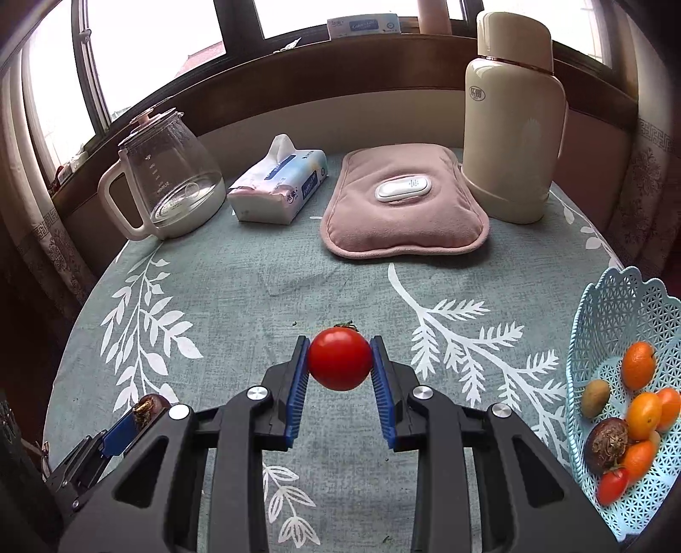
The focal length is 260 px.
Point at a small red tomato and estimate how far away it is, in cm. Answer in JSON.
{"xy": [339, 356], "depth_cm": 10.2}
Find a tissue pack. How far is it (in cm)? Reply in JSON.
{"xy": [273, 191], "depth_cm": 28.9}
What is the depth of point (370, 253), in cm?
23.7
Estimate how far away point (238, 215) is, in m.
0.337
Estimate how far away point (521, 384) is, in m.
0.142
